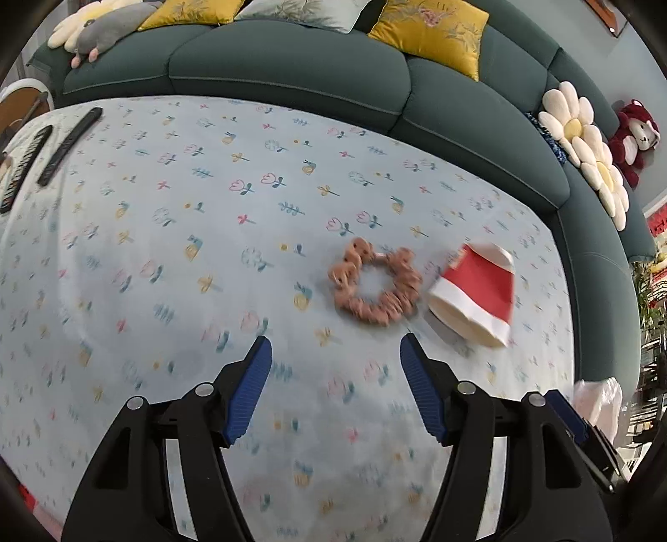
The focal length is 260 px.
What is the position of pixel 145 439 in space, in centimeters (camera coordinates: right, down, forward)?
(-5.5, 4.9, 4.7)

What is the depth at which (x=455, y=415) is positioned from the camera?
65mm

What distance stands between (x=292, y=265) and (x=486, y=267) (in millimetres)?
173

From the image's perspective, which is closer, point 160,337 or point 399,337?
point 160,337

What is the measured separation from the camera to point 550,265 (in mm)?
293

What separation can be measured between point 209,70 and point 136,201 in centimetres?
57.7

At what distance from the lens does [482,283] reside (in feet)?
0.661

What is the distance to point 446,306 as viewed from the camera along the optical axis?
0.633 ft

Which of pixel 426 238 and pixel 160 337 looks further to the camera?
pixel 426 238

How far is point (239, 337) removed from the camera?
0.169 m

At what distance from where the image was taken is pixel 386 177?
26.4 centimetres

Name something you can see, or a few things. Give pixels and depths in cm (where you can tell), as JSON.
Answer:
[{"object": "flowered tablecloth", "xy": [167, 250], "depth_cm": 17.8}, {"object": "brown dotted scrunchie", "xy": [375, 288], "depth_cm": 21.0}, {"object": "green sofa", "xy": [292, 71], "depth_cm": 49.8}, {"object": "crushed red-and-white paper cup", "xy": [475, 292], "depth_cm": 19.7}, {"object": "crumpled white plastic bag", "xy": [600, 400]}]

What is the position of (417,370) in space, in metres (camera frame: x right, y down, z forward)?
(0.034, 0.041, 0.095)

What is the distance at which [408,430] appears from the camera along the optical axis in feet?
0.552

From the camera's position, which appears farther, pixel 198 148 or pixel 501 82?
pixel 501 82

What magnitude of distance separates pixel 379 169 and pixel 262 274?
0.569 feet

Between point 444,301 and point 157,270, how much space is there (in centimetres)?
23.1

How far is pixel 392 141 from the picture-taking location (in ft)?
0.970
